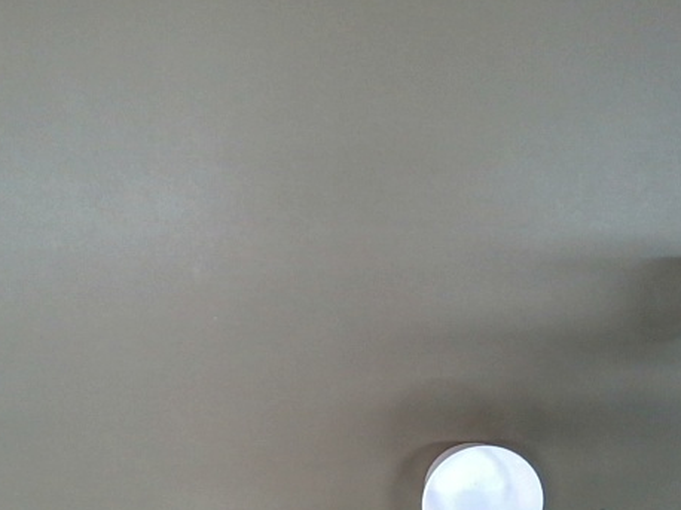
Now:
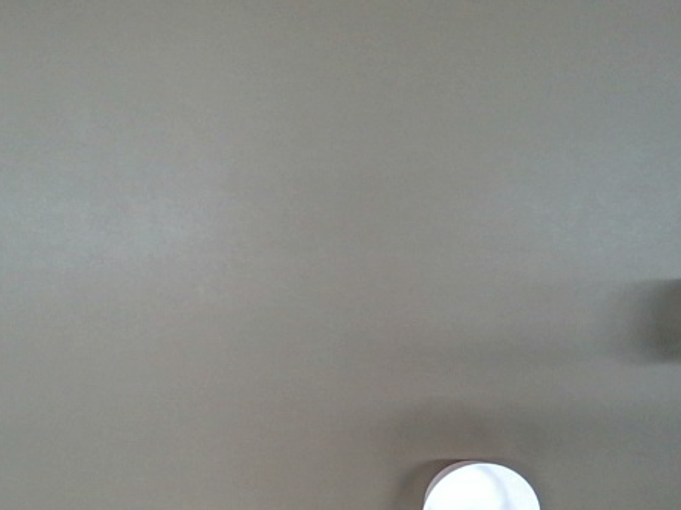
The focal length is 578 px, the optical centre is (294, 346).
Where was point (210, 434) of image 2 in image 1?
[206, 417]
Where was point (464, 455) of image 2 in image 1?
[466, 437]
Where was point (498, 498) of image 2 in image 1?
[500, 481]
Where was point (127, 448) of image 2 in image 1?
[121, 431]
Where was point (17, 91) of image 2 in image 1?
[2, 62]
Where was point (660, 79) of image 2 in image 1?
[673, 46]
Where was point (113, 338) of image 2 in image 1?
[106, 318]
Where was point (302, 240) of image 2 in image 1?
[299, 216]
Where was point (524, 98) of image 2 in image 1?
[530, 67]
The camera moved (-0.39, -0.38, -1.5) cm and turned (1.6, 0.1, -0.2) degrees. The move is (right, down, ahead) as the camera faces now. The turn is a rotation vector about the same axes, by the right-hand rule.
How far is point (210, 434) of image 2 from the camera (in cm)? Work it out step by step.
Same point in image 1: (206, 417)
Lens distortion: small
With the camera's turn undone = (206, 417) rotated by (-1.6, -0.1, 0.2) degrees = (204, 433)
Parallax in x = 204 - 210 = -6 px, too small to triangulate
Estimated depth ≈ 61.2 cm
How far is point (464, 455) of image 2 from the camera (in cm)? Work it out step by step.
Same point in image 1: (466, 437)
Lens distortion: small
With the camera's turn undone = (466, 437) rotated by (-1.6, -0.1, 0.2) degrees = (465, 454)
Parallax in x = 465 - 464 = 1 px, too small to triangulate
Estimated depth ≈ 61.2 cm
